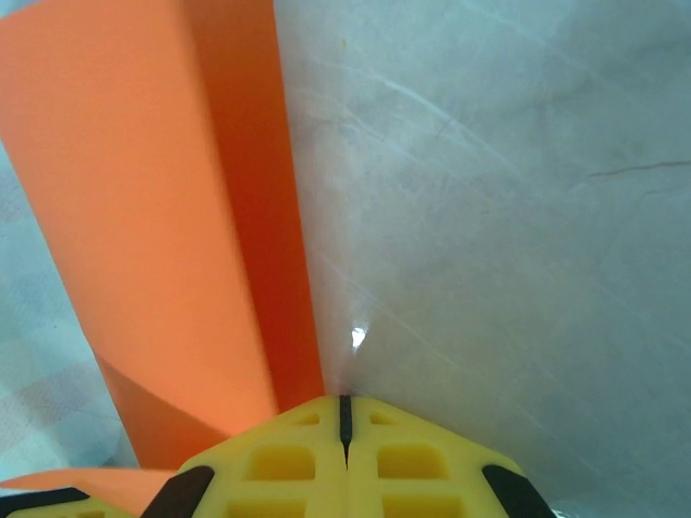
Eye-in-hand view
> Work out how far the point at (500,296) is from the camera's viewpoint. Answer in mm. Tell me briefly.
Looks like 67 millimetres.
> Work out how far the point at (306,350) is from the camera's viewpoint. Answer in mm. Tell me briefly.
Looks like 92 millimetres.
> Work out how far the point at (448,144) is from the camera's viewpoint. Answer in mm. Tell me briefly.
Looks like 64 millimetres.
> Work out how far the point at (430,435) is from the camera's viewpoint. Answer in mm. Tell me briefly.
Looks like 71 millimetres.
